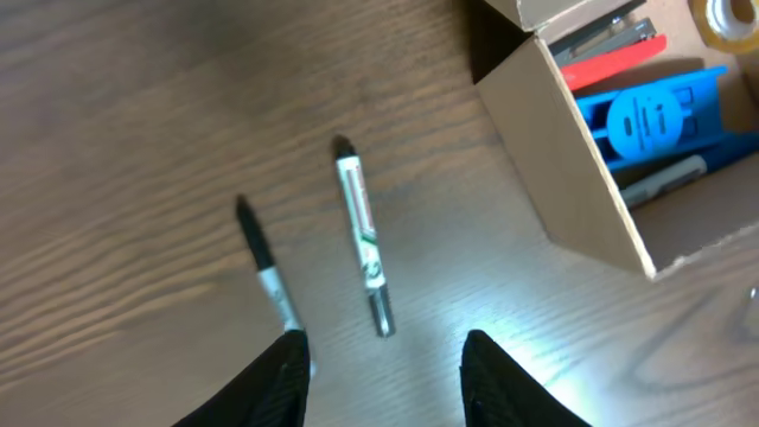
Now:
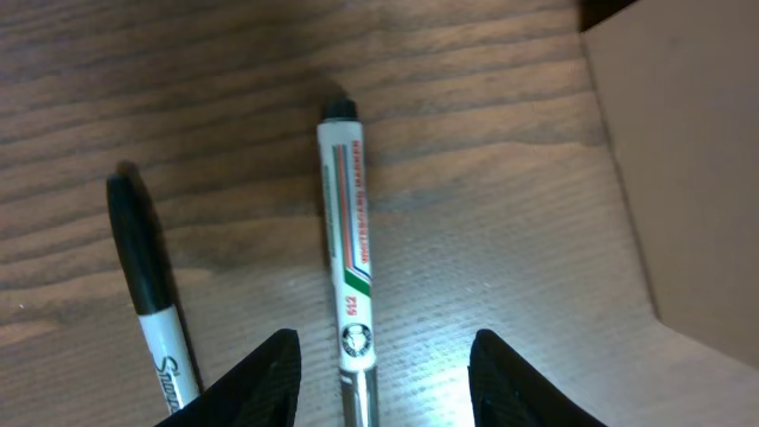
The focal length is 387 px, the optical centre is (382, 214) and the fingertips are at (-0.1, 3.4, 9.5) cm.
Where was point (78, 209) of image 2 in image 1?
[220, 221]
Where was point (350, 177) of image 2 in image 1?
[356, 185]
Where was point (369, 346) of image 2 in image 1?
[380, 272]
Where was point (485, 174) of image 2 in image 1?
[433, 172]
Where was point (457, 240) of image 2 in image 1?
[423, 210]
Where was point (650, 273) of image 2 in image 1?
[541, 214]
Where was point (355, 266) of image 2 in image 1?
[366, 230]
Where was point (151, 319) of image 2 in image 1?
[266, 271]
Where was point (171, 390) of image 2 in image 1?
[279, 308]
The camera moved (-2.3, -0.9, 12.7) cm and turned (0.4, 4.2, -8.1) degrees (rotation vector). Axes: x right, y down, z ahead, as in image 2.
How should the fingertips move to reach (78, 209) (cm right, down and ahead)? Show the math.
Match in image 1: (220, 221)
Lens distortion: small
With the camera's turn undone = (220, 221) rotated by (-0.4, -4.2, 8.1) degrees = (186, 198)
Parallax in x = 186 - 78 = 108 px
Pixels from centre = 186 - 382 = -196 px
Depth = (focal length · move right - pixels from centre · move ahead) / parallax = (387 · (-2.3) - (-196) · 12.7) / 108 = (-890.1 - (-2489.2)) / 108 = 1599.1 / 108 = 14.8 cm
Right of the camera ≈ -11.8 cm
Down from the camera ≈ -0.2 cm
Offset = (right, down, depth) - fingertips = (-11.8, -0.2, 14.8) - (-0.1, 3.4, 9.5) = (-11.7, -3.6, 5.3) cm
Between the fingers? no
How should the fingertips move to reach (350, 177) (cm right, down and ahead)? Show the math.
Match in image 1: (356, 185)
Lens distortion: small
With the camera's turn undone = (356, 185) rotated by (-0.4, -4.2, 8.1) degrees = (332, 182)
Parallax in x = 332 - 350 = -18 px
Pixels from centre = 332 - 382 = -50 px
Depth = (focal length · move right - pixels from centre · move ahead) / parallax = (387 · (-2.3) - (-50) · 12.7) / (-18) = (-890.1 - (-635)) / (-18) = -255.1 / (-18) = 14.2 cm
Right of the camera = (x - centre x) · depth / focal length = (350 - 382) · 14.2 / 387 = -1.2 cm
Down from the camera = (y - centre y) · depth / focal length = (177 - 214) · 14.2 / 387 = -1.4 cm
Offset = (right, down, depth) - fingertips = (-1.2, -1.4, 14.2) - (-0.1, 3.4, 9.5) = (-1.1, -4.8, 4.7) cm
Between the fingers? no
